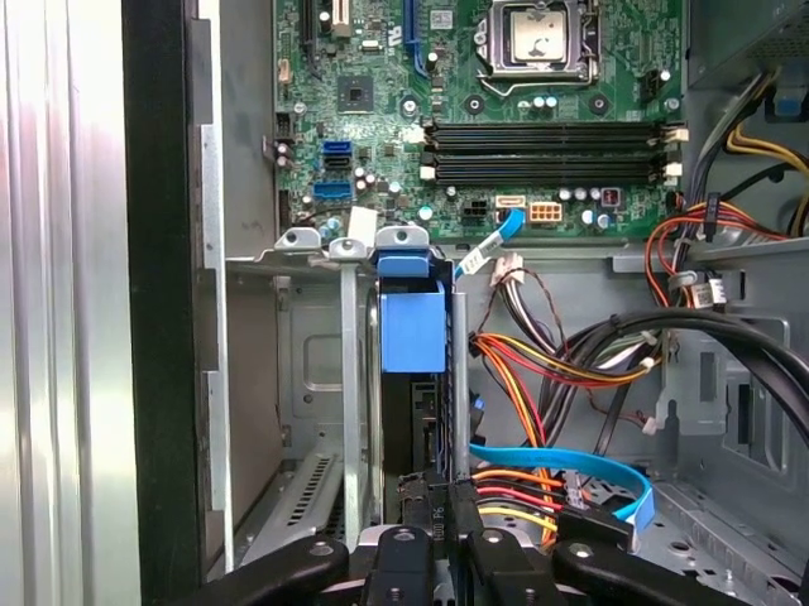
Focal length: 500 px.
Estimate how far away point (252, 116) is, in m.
0.268
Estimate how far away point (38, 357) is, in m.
0.327
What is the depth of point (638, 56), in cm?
30.2
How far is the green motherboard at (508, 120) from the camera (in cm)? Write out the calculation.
Real span ≈ 24.5 cm
Endpoints: (276, 120), (679, 120)
Span in pixels = 679 - 276 = 403 px
Distance from the camera = focal length * real span / span in pixels = 500 * 24.5 / 403 = 30.4 cm
